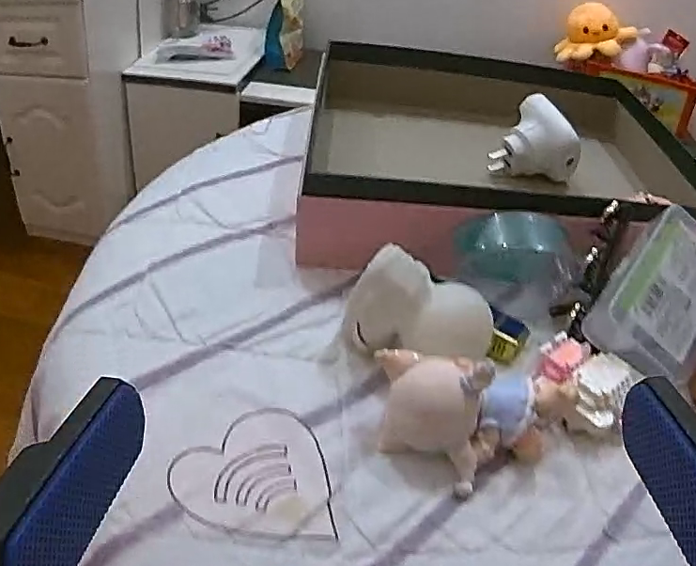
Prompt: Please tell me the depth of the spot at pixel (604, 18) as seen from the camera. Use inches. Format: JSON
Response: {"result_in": 47.1}

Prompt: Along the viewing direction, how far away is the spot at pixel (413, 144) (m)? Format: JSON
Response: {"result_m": 0.450}

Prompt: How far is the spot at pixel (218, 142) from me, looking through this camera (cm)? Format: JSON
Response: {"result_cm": 43.4}

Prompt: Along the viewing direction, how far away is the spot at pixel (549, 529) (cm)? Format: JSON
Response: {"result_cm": 21.1}

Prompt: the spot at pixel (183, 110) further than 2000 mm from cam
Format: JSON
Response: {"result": false}

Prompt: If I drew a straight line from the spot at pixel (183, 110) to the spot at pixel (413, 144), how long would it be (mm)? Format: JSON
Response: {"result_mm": 982}

